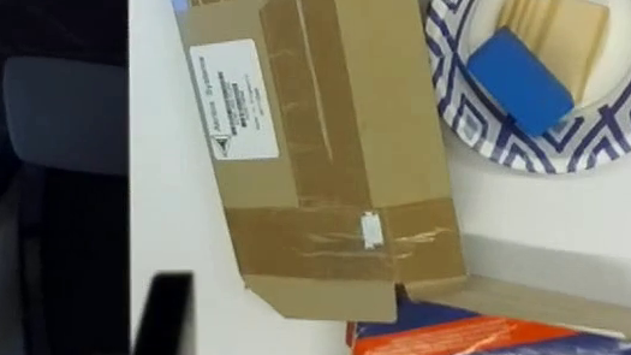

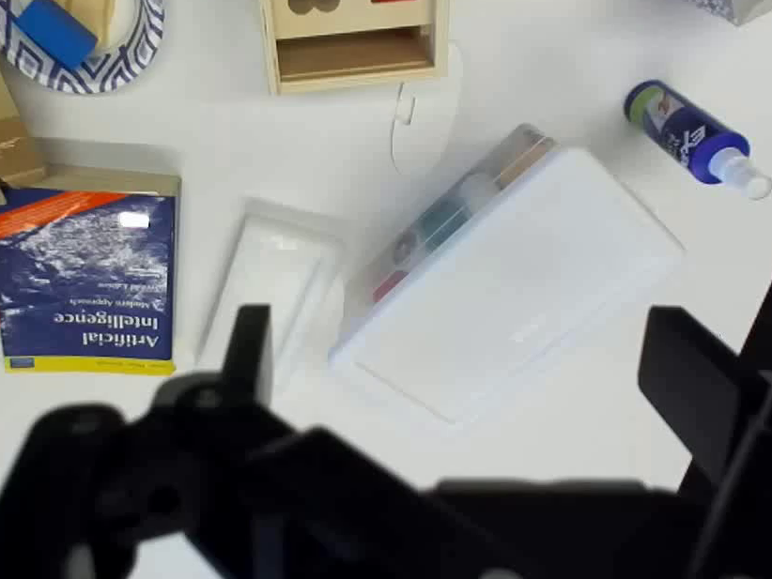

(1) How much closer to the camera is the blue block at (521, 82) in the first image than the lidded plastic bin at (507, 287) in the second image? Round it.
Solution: 0.11 metres
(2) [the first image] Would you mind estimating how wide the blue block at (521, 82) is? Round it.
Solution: about 0.03 metres
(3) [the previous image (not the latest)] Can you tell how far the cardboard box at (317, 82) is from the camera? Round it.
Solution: about 0.52 metres
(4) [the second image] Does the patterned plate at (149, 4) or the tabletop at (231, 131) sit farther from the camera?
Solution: the tabletop
